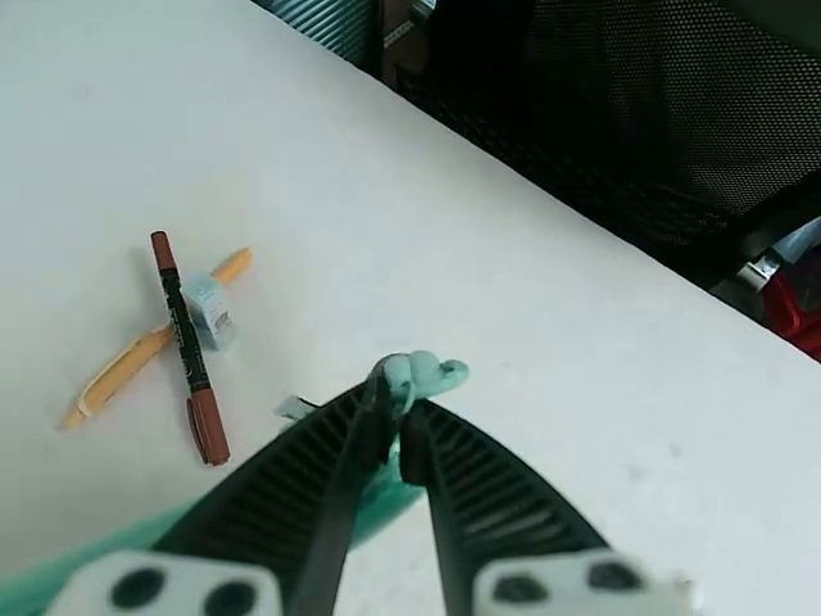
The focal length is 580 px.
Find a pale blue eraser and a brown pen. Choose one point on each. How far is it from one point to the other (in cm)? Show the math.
Pale blue eraser: at (207, 298), depth: about 30.2 cm
Brown pen: at (203, 413), depth: about 28.4 cm
Offset across the image: about 5.7 cm
Depth offset = 30.2 - 28.4 = 1.8 cm
Total distance = sqrt(offset across the image^2 + depth offset^2) = sqrt(5.7^2 + 1.8^2) = 6.0 cm
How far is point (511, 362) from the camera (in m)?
0.351
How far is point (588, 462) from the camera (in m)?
0.337
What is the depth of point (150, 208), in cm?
34.4
